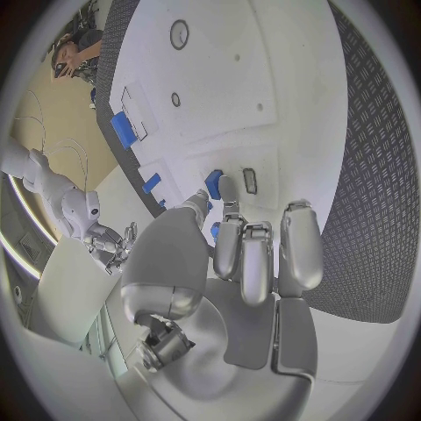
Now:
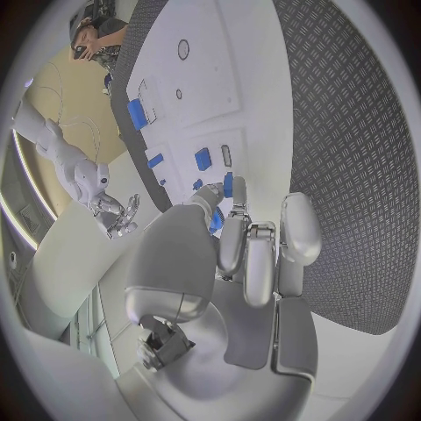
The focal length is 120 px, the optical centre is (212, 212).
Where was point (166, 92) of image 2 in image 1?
[156, 99]
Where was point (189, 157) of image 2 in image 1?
[195, 179]
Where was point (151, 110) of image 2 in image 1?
[139, 124]
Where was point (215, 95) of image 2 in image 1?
[236, 98]
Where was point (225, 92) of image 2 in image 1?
[254, 95]
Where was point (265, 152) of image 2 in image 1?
[305, 179]
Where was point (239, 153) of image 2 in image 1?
[269, 178]
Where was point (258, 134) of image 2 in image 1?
[299, 157]
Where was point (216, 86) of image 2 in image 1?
[237, 85]
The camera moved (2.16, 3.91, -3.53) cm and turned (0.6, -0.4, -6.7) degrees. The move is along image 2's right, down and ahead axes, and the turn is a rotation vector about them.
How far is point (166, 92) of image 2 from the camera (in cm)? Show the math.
Same point in image 1: (156, 99)
Lens distortion: too large to triangulate
Estimated depth ≈ 14.7 cm
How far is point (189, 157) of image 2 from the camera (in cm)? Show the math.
Same point in image 1: (195, 179)
Lens distortion: too large to triangulate
Estimated depth ≈ 20.2 cm
